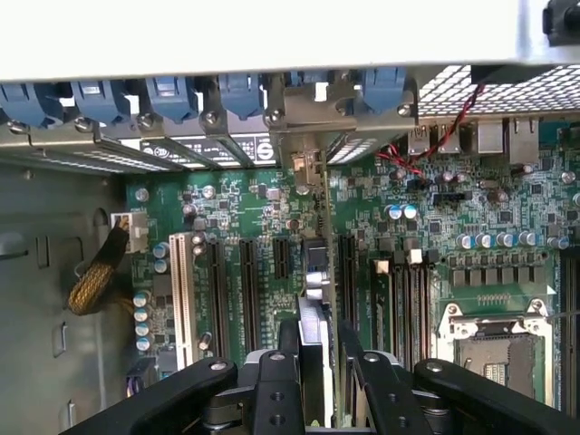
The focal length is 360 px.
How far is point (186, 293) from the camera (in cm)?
21.3
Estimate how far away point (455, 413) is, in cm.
9.3
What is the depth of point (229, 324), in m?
0.225
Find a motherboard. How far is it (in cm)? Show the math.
Location: (446, 254)
Edge pixels: (132, 265), (561, 265)
Size in pixels = 561 - 132 = 429 px
True size ≈ 27.5 cm
Distance from the camera = focal length × true size / size in pixels = 360 × 27.5 / 429 = 23.1 cm
